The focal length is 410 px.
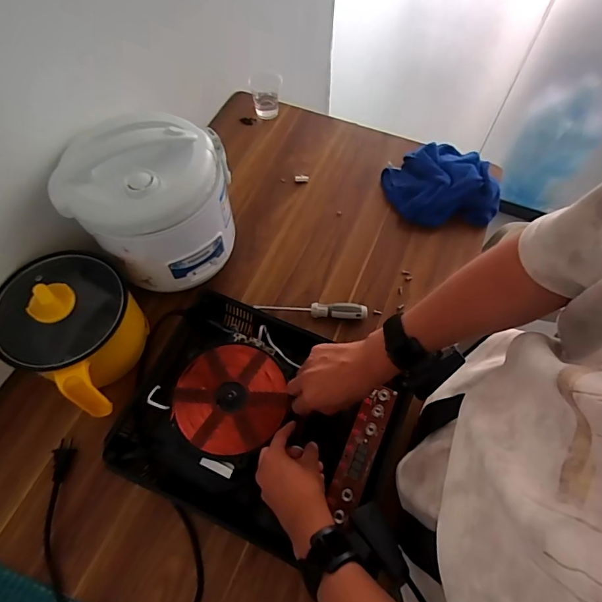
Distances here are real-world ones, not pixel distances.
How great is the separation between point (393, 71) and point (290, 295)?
119.8 cm

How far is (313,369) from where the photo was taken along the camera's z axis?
491 millimetres

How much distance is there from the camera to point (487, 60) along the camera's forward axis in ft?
4.725

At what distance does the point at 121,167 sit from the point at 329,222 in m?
0.371

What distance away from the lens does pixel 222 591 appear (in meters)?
0.512

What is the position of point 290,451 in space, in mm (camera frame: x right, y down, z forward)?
(-13, 190, 520)

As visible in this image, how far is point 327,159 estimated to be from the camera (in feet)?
2.836

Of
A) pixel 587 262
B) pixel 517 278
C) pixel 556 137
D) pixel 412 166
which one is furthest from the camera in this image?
pixel 556 137

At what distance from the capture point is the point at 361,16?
1.341 meters

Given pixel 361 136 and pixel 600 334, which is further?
pixel 361 136

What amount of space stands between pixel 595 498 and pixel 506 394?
13.0 cm

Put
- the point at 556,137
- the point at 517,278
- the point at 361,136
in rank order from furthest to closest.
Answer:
1. the point at 556,137
2. the point at 361,136
3. the point at 517,278

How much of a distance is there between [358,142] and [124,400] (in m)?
0.674

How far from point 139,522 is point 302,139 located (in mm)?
758

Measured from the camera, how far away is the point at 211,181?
1.865 ft

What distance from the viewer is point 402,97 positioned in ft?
5.255

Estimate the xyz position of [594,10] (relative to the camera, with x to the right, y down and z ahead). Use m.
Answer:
(0.830, -0.821, 1.167)

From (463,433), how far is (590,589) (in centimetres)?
14.6

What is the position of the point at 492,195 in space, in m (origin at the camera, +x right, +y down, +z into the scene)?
(0.341, -0.187, 0.737)

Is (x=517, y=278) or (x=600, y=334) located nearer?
(x=600, y=334)

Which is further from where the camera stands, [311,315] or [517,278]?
[311,315]

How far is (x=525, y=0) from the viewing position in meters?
1.226

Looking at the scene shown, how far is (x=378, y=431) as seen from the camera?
542 mm
